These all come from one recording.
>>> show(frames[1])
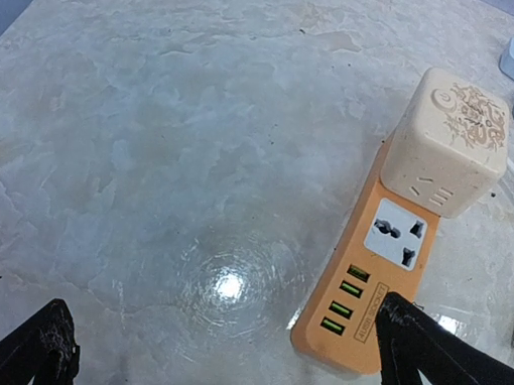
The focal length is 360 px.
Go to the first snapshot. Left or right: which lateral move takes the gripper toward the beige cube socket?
right

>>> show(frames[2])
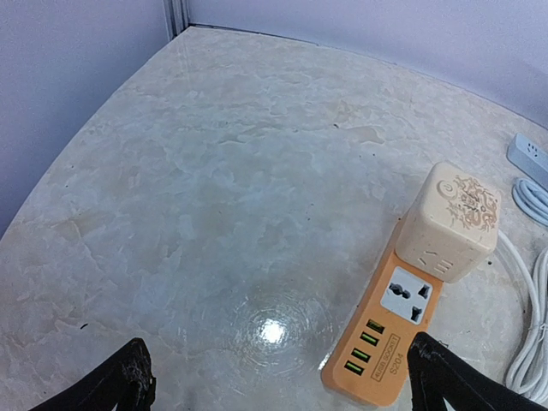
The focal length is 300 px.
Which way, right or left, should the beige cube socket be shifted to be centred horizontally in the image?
left

